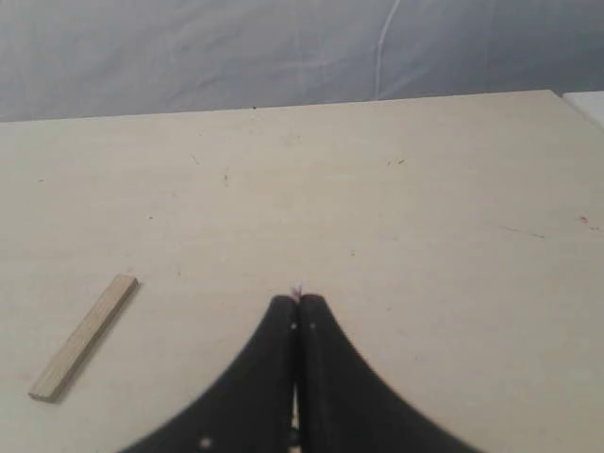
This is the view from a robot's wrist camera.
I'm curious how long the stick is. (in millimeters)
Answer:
A ruler laid along the stick would read about 113 mm.
